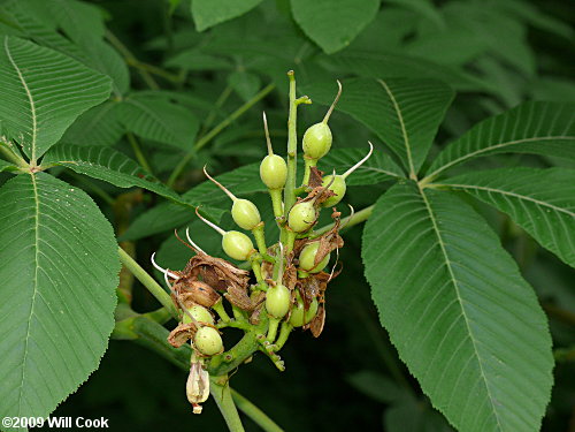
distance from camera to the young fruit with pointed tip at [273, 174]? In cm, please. Its depth is about 47.9 centimetres.
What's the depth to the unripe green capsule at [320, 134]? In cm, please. Close to 49.1 centimetres.
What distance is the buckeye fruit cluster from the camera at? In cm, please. The camera is 48.5 centimetres from the buckeye fruit cluster.
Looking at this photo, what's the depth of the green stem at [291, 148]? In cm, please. Approximately 47.0 centimetres.
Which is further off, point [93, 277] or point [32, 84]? point [32, 84]
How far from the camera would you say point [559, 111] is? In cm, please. That's 63.8 centimetres.
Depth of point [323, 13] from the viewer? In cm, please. 62.2 centimetres or so.
